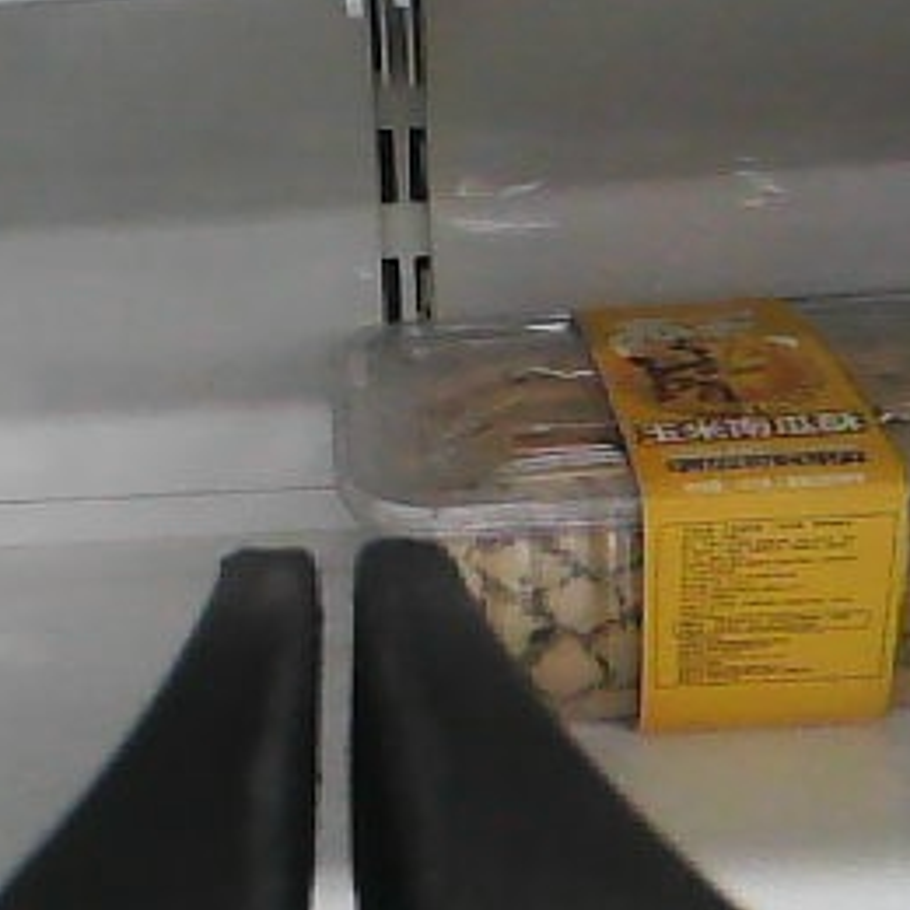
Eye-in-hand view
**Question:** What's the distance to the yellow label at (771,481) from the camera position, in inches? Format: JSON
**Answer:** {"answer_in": 18.9}

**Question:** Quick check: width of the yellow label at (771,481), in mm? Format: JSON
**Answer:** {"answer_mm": 71}

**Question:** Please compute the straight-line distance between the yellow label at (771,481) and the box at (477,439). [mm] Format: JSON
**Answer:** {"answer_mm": 91}

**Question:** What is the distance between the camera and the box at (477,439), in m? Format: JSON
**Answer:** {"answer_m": 0.528}

